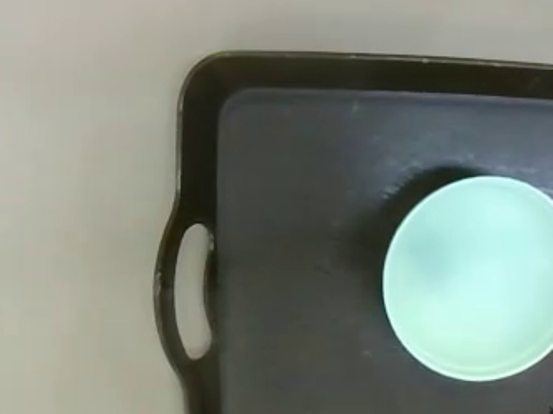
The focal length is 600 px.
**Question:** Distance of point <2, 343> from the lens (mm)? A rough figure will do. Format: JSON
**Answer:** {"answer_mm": 374}

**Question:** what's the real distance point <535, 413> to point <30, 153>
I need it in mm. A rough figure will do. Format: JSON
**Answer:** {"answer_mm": 386}

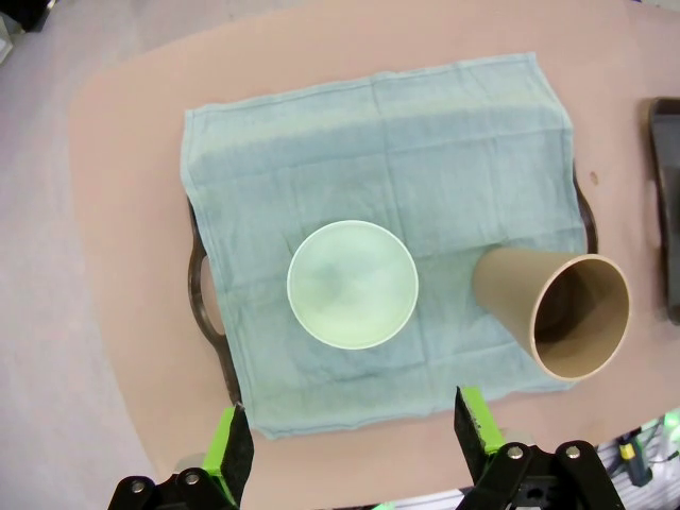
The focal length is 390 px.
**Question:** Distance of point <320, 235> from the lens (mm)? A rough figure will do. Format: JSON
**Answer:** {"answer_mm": 349}

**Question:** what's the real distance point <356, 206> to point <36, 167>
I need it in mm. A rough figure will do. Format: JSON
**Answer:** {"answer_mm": 1287}

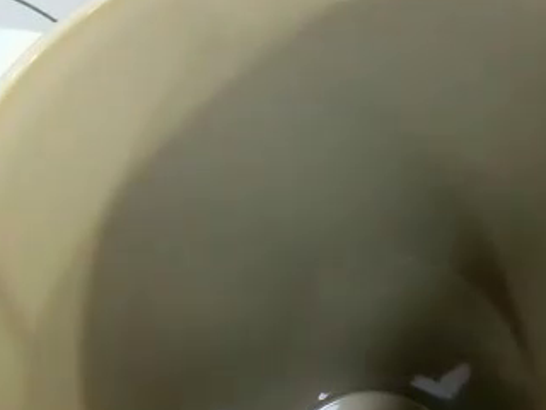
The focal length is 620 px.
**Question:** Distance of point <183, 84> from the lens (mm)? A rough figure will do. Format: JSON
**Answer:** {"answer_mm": 129}

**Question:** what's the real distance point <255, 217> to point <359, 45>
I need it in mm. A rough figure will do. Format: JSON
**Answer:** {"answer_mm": 51}

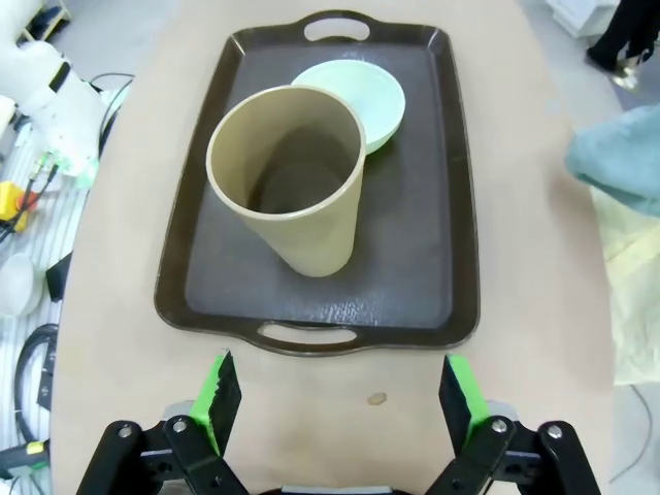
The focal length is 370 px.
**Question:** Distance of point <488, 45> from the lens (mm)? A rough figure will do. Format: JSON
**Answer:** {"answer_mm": 418}

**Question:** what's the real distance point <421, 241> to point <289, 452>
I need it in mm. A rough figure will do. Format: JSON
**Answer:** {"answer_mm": 221}

